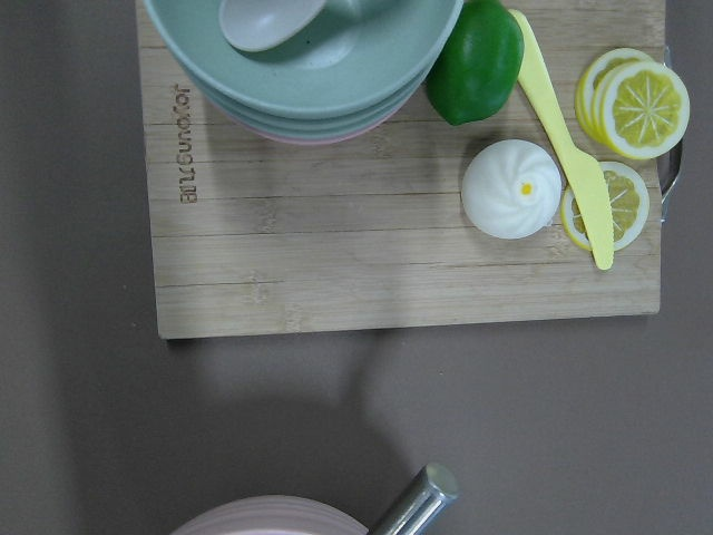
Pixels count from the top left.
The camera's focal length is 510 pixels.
Estimate how far the surface at (x=98, y=456) lies from the surface at (x=671, y=367) in the physical scene. Report lengths in inches.
Answer:
15.8 in
5.6 in: is the surface at (x=95, y=415) farther than that from the camera? (Y/N)
Answer:
Y
please estimate depth for the surface at (x=566, y=134)
Report lengths in inches.
Answer:
12.7 in
how far apart the surface at (x=566, y=134) and the surface at (x=517, y=497)
Report lengths in inches.
Answer:
10.0 in
Depth to the surface at (x=246, y=408), please. Report lengths in inches.
Answer:
13.7 in
